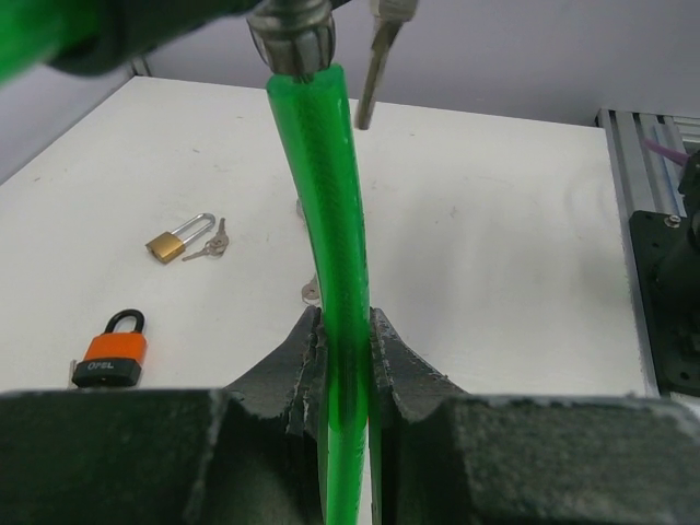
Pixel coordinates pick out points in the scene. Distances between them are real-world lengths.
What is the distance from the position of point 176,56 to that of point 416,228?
524 mm

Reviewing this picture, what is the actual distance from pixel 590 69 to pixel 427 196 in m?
0.293

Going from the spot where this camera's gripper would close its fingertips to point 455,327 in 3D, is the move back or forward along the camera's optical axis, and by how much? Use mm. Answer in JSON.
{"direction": "forward", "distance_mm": 216}

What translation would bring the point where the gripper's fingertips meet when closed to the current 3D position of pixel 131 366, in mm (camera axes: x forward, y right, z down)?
(183, -171, 60)

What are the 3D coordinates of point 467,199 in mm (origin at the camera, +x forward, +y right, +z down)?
(467, 128, -73)

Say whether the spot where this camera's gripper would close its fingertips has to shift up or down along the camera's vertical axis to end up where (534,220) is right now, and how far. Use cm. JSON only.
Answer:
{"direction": "up", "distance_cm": 6.6}

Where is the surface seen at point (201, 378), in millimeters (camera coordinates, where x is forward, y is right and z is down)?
(344, -120, 90)

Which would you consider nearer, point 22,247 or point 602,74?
point 22,247

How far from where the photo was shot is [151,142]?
560 millimetres

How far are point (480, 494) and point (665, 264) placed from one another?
16.71 inches

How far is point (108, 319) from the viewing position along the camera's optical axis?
0.383 meters

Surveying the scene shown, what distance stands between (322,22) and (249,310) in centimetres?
33.9

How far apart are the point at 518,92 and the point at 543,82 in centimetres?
3.2

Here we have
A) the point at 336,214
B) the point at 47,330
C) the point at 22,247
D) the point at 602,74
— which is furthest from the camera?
the point at 602,74

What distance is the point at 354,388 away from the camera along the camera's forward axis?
0.376ft

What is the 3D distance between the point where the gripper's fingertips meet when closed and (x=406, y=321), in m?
0.229

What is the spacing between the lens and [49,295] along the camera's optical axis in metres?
0.403

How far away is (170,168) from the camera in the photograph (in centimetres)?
52.2

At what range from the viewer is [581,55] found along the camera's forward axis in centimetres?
53.3

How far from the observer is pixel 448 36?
558 mm

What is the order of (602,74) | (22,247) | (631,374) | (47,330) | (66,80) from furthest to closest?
1. (66,80)
2. (602,74)
3. (22,247)
4. (47,330)
5. (631,374)

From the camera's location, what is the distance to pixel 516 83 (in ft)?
1.897

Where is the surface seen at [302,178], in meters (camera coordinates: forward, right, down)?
(0.082, -0.009, -0.017)

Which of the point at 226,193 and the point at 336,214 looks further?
the point at 226,193

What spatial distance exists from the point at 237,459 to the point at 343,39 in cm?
64.3

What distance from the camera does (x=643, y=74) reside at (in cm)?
53.4

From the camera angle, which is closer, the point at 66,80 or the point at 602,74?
the point at 602,74
